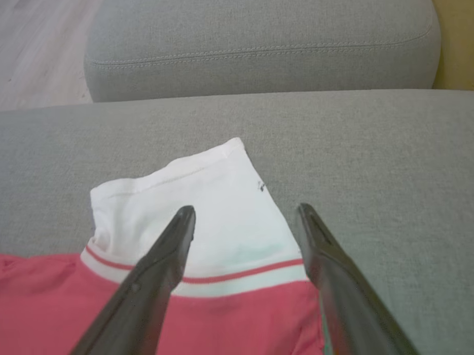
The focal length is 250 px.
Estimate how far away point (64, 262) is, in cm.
18.6
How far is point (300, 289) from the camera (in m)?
0.157
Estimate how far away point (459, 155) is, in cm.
20.0
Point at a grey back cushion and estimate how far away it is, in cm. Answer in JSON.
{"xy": [261, 41], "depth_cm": 33.8}
